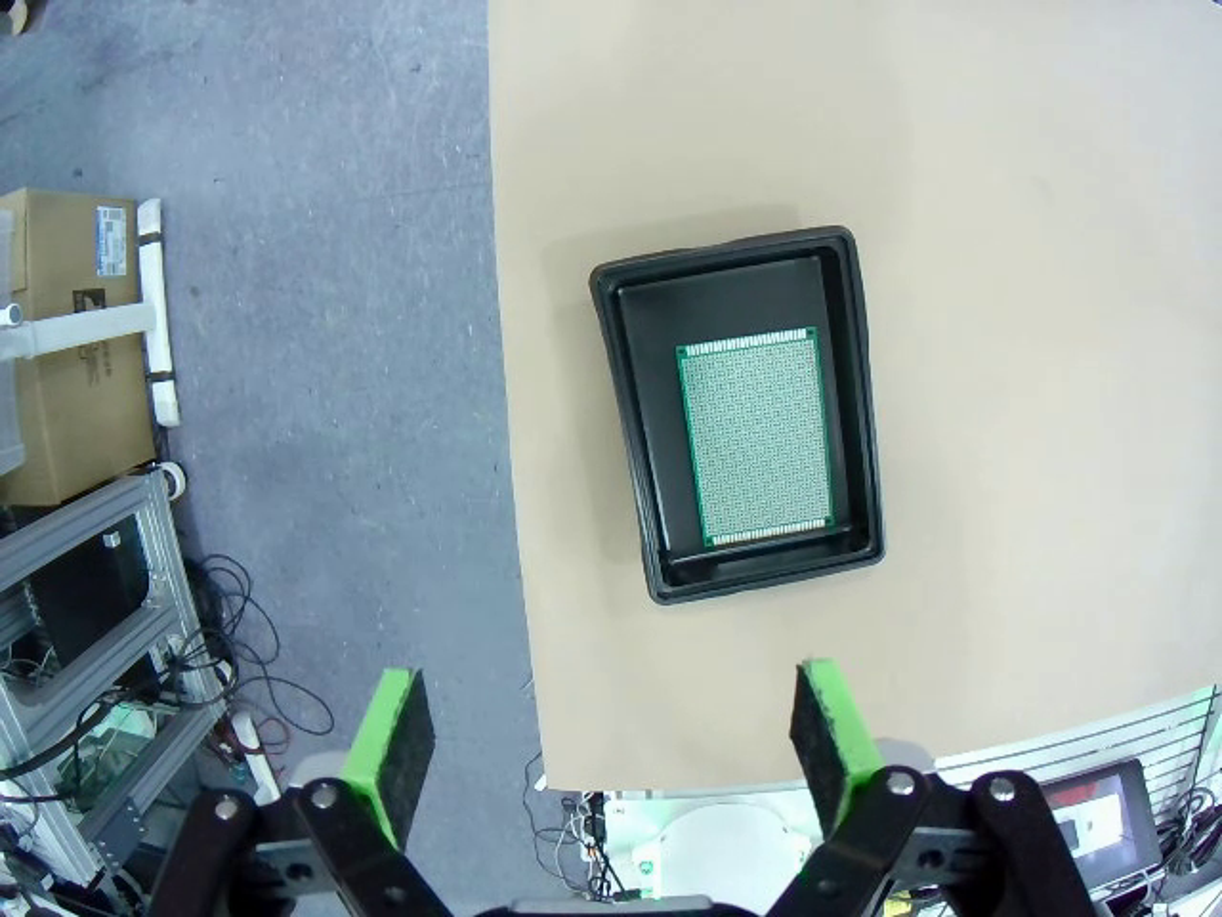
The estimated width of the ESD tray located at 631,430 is 13.3 cm.
